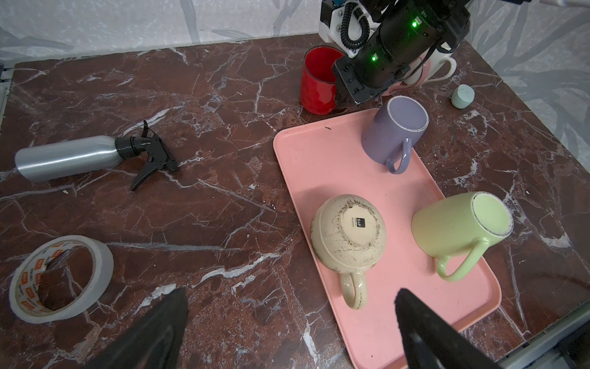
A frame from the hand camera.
<question>If a plan requires the spray bottle at [67, 157] to be right of the gripper in the camera view, is that requirement met?</question>
<answer>No.</answer>
<question>To help a person at the camera spot the spray bottle at [67, 157], should I tell them it's left or right of the red mug at [317, 83]?</question>
<answer>Left.</answer>
